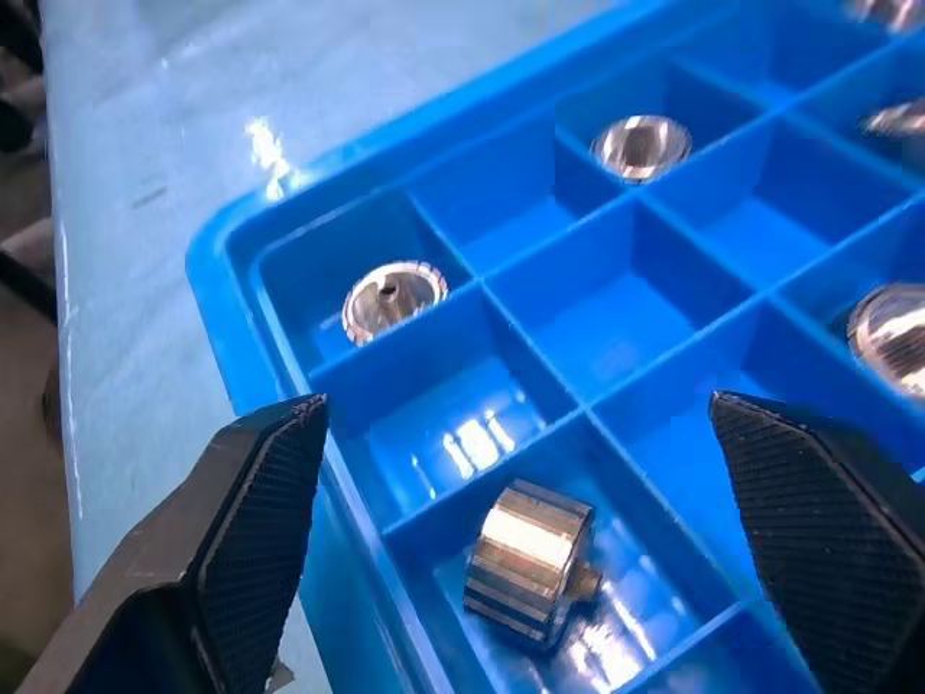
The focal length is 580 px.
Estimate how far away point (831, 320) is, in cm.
16.1
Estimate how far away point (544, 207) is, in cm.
21.1
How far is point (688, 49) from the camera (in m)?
0.20
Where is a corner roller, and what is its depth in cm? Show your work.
Pixel: (392, 297)
Edge pixels: (342, 322), (434, 269)
Span in the image = sqrt((434 - 342)^2 + (322 - 269)^2) = 106 px
Actual span: about 3.2 cm
Distance from the camera = focal length * actual span / span in the image = 580 * 3.2 / 106 = 17.5 cm
